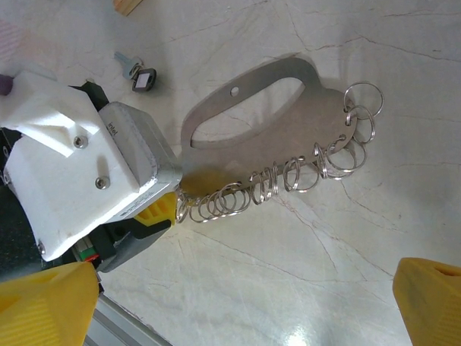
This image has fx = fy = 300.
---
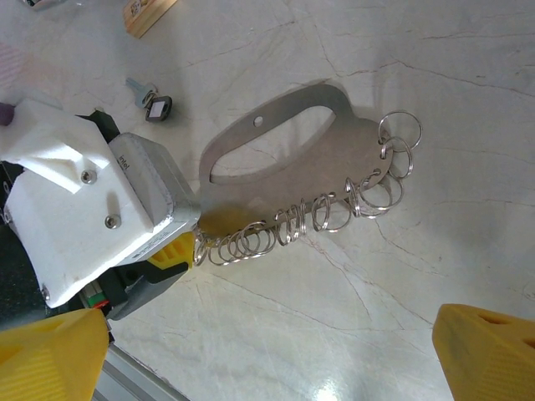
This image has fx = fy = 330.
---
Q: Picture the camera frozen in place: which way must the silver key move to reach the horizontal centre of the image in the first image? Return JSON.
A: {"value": "right"}
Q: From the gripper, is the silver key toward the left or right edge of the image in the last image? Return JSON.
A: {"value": "left"}
